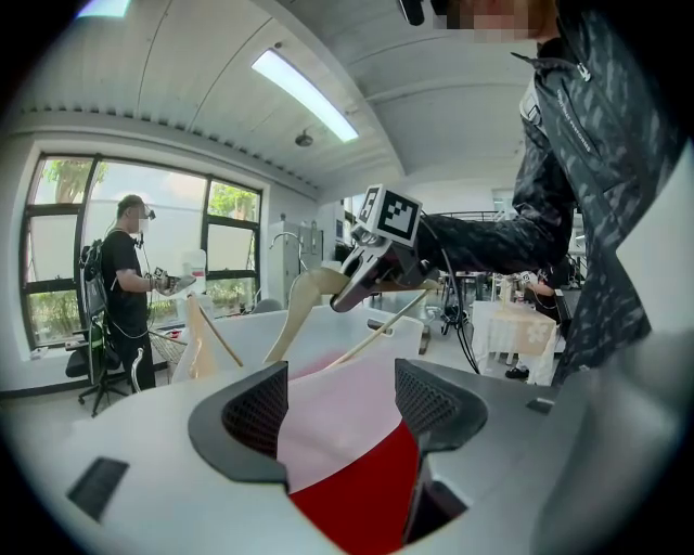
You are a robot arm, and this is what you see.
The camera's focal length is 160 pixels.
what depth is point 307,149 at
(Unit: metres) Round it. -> Approx. 2.00 m
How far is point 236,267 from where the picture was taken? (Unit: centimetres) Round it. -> Approx. 242 cm
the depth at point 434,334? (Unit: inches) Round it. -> Approx. 93 in
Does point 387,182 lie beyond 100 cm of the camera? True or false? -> True
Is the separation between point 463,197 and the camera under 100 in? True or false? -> False
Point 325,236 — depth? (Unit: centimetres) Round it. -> Approx. 338 cm
